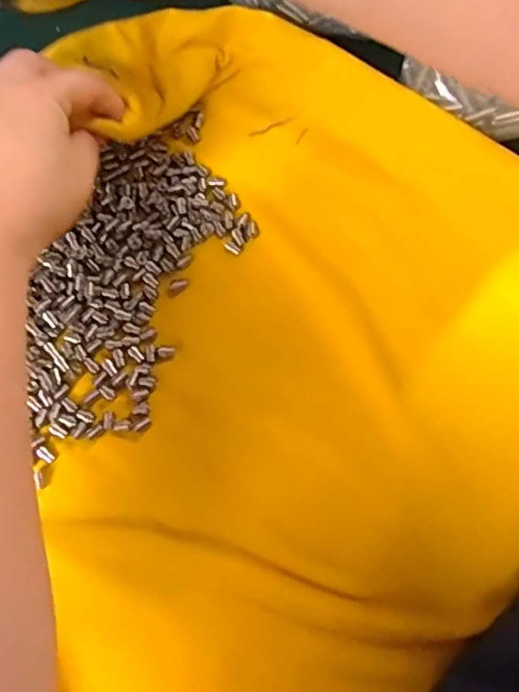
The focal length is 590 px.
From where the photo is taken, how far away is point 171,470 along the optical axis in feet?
1.07

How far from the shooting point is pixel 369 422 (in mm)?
335

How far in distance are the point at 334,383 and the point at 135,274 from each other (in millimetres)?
134

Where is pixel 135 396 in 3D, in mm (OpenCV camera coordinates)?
(-71, 28, 334)

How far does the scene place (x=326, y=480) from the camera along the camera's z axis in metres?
0.33

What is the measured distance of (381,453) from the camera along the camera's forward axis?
1.089 feet

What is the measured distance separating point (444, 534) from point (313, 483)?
2.75 inches

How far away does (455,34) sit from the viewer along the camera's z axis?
238 millimetres

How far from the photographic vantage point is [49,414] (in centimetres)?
33.2

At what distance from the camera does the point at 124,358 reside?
34.0 cm

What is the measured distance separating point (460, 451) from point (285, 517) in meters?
0.10

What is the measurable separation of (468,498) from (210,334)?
0.16 meters

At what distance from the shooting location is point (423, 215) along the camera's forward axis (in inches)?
14.10

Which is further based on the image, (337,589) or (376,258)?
(376,258)

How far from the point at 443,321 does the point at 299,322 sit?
3.24 inches

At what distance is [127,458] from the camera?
32.7 centimetres

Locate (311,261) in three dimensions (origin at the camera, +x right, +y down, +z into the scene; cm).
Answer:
(3.1, -5.1, 35.7)

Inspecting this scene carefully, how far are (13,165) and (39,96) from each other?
38 mm

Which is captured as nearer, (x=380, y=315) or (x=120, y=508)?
(x=120, y=508)

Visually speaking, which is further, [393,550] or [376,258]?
[376,258]

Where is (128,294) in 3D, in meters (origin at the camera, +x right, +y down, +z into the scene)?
(-0.079, -0.031, 0.349)
